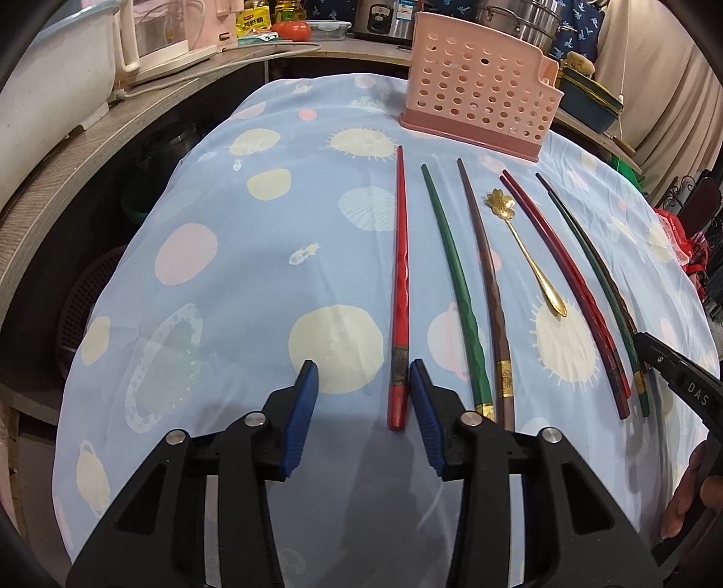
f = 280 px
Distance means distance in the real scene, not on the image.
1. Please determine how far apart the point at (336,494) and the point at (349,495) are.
Straight line: 0.006 metres.
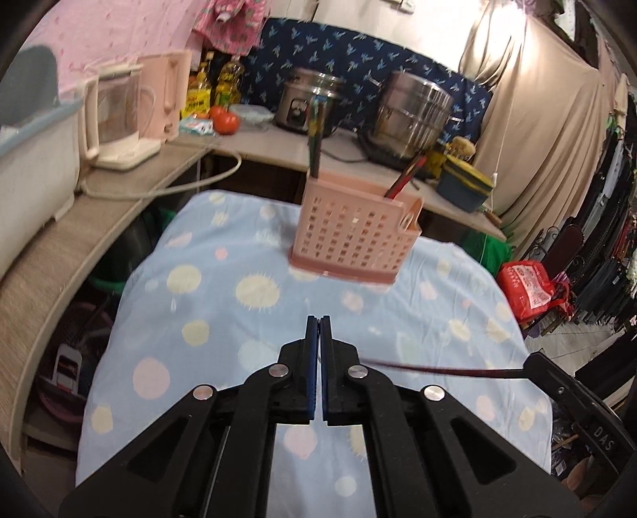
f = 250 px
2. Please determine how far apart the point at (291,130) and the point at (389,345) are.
Straight line: 0.842 metres.
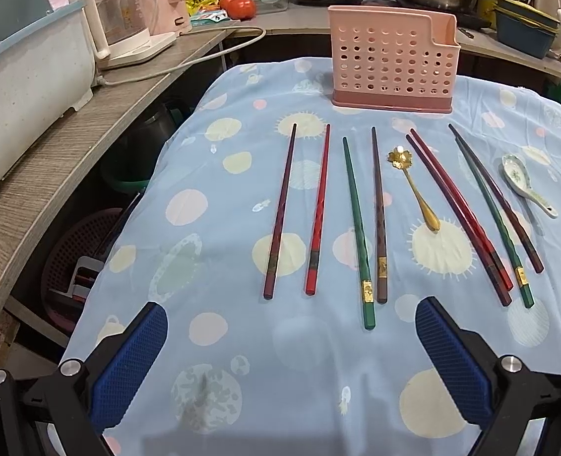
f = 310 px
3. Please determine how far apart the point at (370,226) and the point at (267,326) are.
Straight line: 0.129 metres.
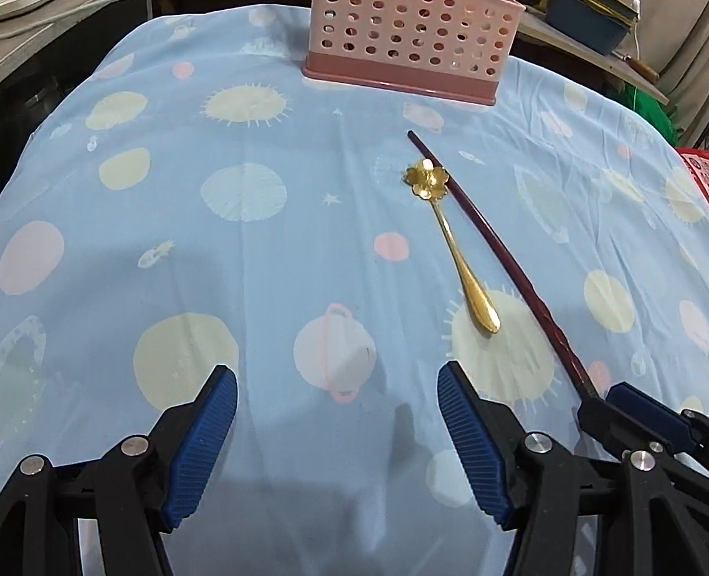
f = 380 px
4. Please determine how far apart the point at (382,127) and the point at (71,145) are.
Straight line: 0.231 metres.
